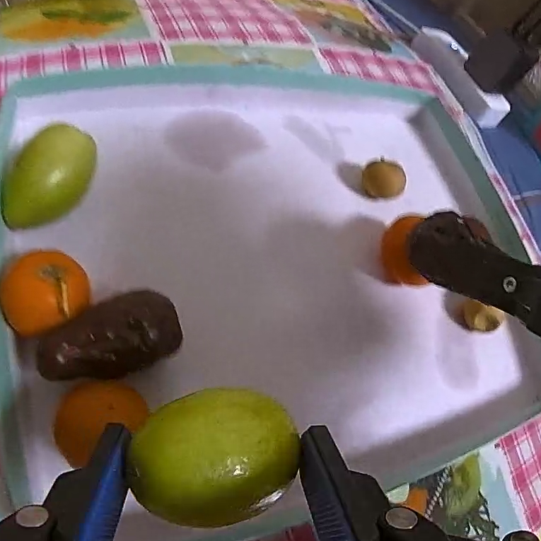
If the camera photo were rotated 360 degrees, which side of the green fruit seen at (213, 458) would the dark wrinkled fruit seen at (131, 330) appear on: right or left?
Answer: left
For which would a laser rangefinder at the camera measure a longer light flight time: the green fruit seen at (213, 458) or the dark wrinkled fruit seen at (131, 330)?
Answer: the dark wrinkled fruit
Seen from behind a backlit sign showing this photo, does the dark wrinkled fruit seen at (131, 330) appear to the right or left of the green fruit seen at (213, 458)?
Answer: right
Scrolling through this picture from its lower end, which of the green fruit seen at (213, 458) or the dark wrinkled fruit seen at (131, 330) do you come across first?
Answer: the green fruit
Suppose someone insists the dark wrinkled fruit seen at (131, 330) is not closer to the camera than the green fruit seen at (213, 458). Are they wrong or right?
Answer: right
